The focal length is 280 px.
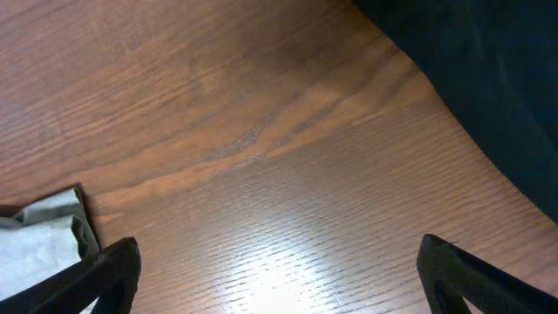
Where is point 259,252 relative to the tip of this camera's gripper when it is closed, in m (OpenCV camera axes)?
(-0.014, 0.046, 0.141)

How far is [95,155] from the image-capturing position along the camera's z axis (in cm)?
25.5

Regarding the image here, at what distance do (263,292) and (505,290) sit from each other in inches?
8.06

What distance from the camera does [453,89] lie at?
0.208m

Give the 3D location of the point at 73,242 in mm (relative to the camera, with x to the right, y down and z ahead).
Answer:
(-185, 79, 255)

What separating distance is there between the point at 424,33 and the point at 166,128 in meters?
0.218

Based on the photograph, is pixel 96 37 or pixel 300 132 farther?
pixel 96 37

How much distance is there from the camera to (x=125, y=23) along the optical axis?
0.807ft

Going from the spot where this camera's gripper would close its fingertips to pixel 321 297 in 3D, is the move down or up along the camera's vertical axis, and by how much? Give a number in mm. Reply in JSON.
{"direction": "down", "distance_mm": 81}

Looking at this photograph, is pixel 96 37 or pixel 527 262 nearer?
pixel 527 262

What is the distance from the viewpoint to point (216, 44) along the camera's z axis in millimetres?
235

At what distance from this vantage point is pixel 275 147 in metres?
0.231

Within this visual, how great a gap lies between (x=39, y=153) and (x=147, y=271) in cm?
15.1

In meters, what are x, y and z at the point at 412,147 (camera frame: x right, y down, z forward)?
(0.104, -0.006, 0.216)

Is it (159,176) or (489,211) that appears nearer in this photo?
(489,211)

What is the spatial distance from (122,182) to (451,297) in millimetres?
256

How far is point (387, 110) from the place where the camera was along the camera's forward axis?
0.714 feet

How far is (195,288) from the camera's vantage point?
0.245 m

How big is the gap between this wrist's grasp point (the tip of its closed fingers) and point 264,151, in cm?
14.3

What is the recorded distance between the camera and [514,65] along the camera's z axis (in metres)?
0.199

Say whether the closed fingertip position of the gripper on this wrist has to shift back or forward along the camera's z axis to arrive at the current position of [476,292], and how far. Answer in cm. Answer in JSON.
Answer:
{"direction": "back", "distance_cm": 2.9}

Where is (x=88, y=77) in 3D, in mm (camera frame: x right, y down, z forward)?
(-170, -71, 253)

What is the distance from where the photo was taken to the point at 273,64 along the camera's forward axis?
0.229 metres

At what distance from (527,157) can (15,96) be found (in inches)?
17.10

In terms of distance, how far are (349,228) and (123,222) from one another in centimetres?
19.8
